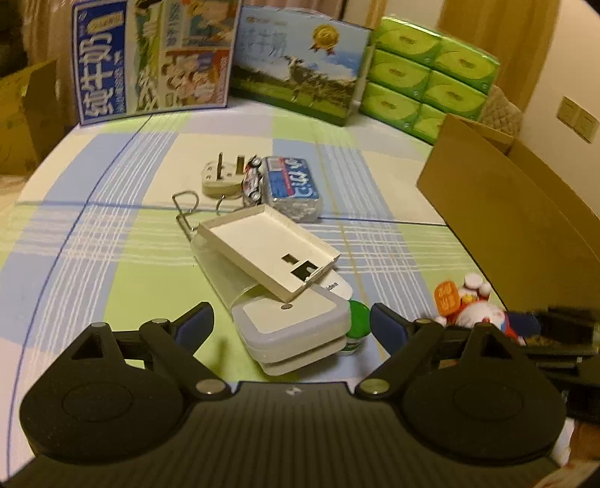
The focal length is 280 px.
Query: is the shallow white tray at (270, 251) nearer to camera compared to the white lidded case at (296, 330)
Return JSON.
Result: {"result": false}
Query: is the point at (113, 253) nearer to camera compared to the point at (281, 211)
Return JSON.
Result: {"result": true}
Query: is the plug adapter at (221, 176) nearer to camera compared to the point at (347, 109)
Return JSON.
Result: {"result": true}
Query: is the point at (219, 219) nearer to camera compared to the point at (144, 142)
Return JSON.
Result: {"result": true}
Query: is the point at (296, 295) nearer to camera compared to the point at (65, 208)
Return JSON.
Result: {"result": true}
